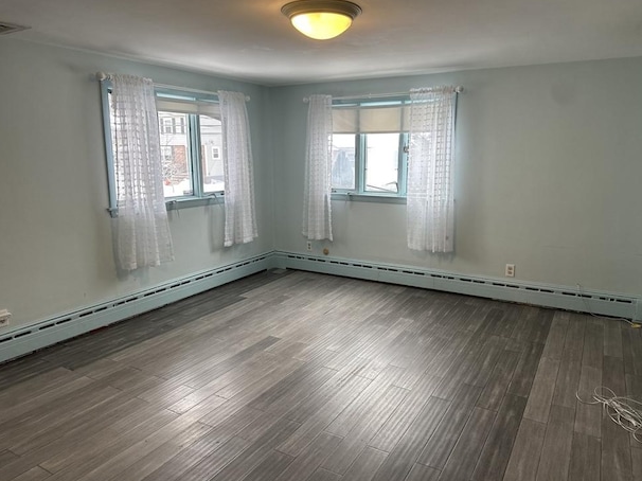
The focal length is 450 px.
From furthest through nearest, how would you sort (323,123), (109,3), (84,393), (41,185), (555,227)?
(323,123)
(555,227)
(41,185)
(84,393)
(109,3)

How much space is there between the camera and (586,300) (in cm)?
415

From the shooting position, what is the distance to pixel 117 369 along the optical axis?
3181 millimetres

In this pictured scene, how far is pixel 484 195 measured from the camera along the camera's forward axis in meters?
4.48

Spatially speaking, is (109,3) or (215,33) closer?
(109,3)

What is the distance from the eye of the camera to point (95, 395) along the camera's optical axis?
284cm

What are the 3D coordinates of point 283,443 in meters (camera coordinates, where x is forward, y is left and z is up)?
(2.36, 0.20, -1.06)

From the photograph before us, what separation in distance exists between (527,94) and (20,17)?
395 centimetres

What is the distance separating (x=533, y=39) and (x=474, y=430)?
2.62 meters

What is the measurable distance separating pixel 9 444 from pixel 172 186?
2.70m

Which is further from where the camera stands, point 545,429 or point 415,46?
point 415,46

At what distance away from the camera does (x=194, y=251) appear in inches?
187

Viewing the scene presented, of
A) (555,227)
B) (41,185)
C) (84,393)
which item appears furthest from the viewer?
(555,227)

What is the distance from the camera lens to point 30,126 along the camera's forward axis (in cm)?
327

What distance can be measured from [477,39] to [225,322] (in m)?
3.04

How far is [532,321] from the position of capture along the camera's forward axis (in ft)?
13.2

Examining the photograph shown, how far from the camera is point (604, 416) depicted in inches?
101

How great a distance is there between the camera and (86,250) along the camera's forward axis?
3.72 meters

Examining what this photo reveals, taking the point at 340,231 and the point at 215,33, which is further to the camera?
the point at 340,231

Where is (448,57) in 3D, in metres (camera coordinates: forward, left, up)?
(3.77, -1.08, 1.54)

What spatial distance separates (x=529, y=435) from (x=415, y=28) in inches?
97.1

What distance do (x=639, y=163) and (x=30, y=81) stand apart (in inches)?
191

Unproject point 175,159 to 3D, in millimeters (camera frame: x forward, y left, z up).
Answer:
(4527, 1457, 812)
